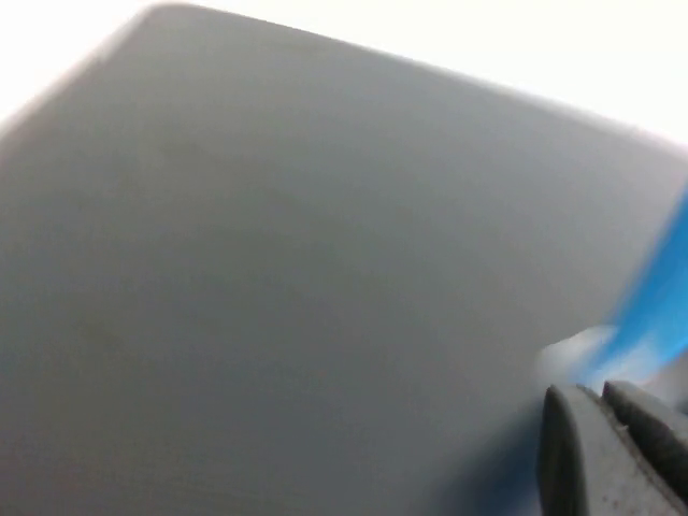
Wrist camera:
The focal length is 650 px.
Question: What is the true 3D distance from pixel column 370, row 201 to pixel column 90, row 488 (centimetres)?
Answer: 24 centimetres

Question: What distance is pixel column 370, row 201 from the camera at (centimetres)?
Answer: 40 centimetres

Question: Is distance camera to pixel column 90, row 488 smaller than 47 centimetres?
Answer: yep

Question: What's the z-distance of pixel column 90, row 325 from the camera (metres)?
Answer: 0.25 metres

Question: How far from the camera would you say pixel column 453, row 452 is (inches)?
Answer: 10 inches

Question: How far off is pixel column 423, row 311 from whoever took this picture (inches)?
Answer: 13 inches

